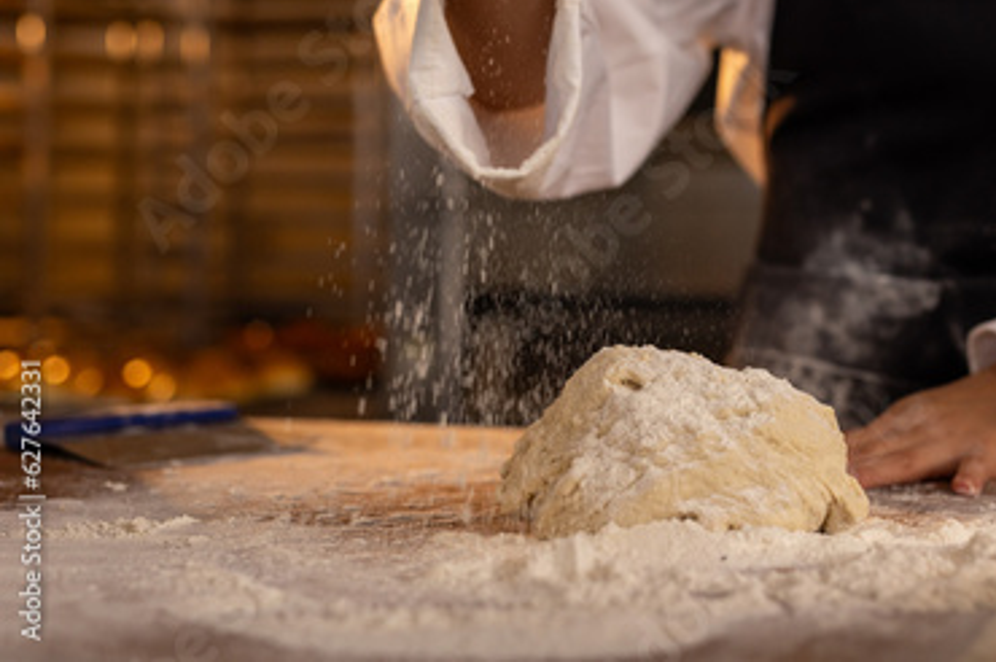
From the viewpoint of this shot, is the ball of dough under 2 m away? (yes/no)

Yes.

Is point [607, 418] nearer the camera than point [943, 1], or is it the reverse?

Point [607, 418].

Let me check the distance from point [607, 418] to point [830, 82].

Approximately 0.56 m.

